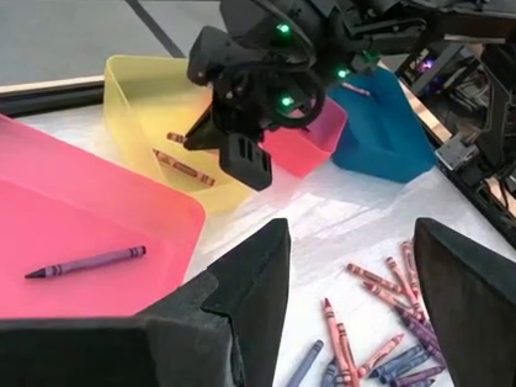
Input: Would 'it's to the right of the purple crayon located at column 56, row 270' be a correct hint for locating the blue-grey crayon located at column 307, row 361 in this photo?
A) yes B) no
Output: A
Input: Counting the blue-grey crayon located at column 307, row 361 and the purple crayon located at column 56, row 270, how many lie further left in the image than the purple crayon located at column 56, row 270: none or one?
A) none B) one
Output: A
